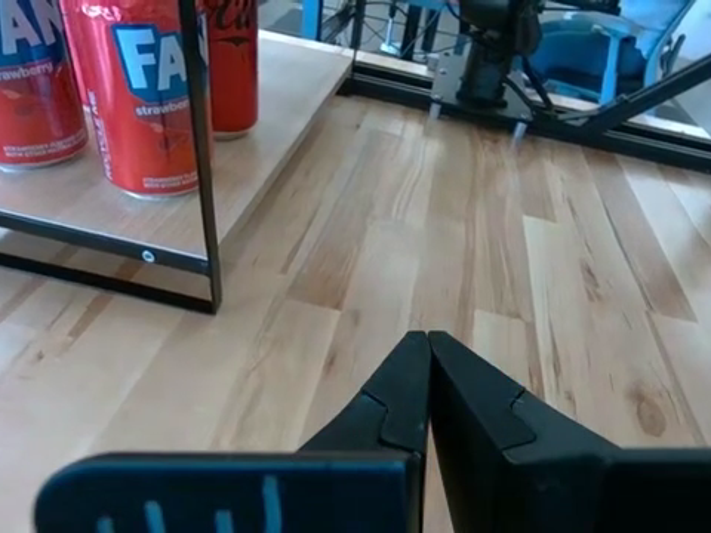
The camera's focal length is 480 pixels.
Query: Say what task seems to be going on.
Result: The gripper seems to be working near a small shelf of drink cans, perhaps to pick up or place a can, though it isn't clear which.
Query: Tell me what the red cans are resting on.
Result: The red cans are standing on a pale wooden shelf board with a black metal frame.
Query: Determine whether point column 437, row 434 is positioned at a distance of less than 13 centimeters from the camera. True or false?
Result: True
Query: What's the distance between the pale shelf board at column 286, row 80 and point column 334, row 354? No need to be exact.
Result: 32 centimeters
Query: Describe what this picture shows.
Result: A dark gripper points over a light wood surface, with red drink cans on a black-framed shelf at the left and black metal equipment and a blue chair in the background.
